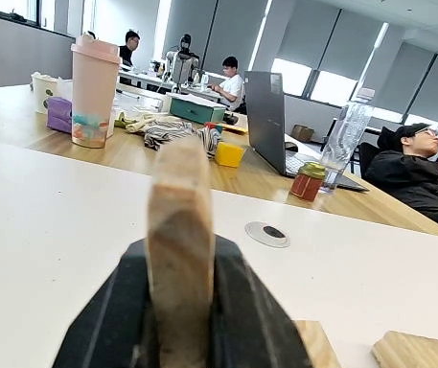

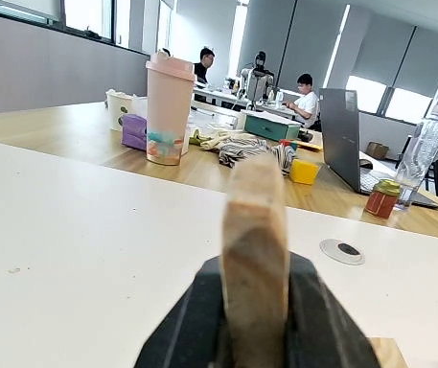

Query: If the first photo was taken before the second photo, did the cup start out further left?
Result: Yes
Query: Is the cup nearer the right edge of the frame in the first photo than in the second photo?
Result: No
